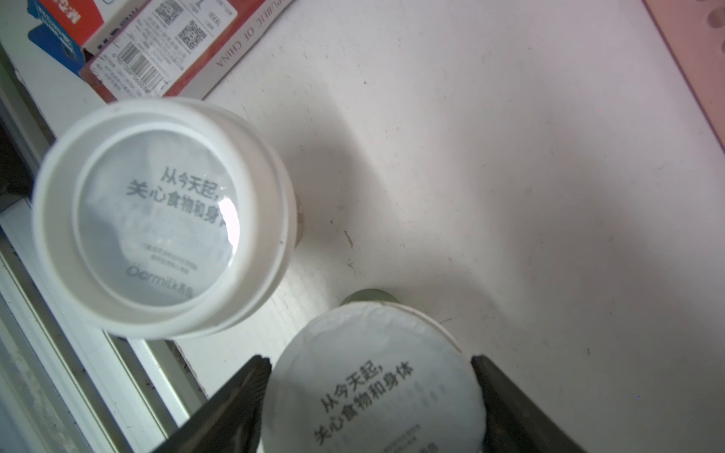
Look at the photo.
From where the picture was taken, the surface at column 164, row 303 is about 7.7 centimeters away.
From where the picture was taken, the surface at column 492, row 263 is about 14.8 centimeters away.
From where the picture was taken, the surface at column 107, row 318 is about 6.9 centimeters away.
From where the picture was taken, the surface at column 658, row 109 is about 14.7 centimeters away.
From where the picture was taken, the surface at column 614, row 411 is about 14.8 centimeters away.
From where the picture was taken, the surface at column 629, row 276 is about 14.7 centimeters away.
